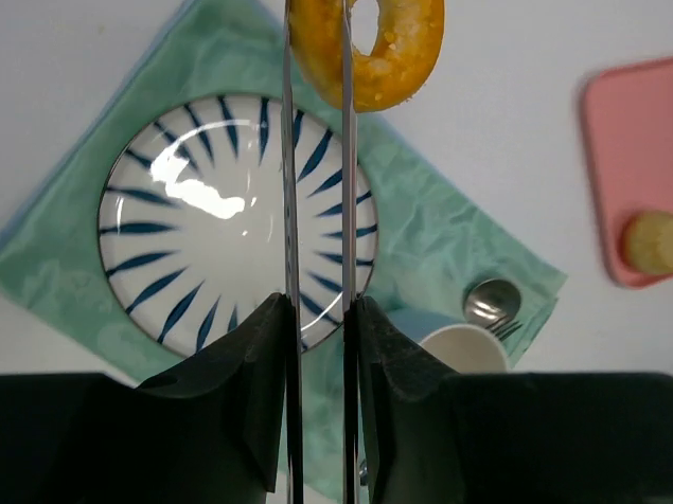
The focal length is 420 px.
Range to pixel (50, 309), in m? 0.283 meters.
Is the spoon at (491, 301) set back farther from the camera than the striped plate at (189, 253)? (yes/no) Yes.
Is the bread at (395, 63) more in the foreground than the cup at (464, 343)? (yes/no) Yes.
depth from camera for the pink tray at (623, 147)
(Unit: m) 0.410 meters.
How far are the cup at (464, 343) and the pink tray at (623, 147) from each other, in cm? 29.3 centimeters.
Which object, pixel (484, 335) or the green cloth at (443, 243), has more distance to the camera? The green cloth at (443, 243).
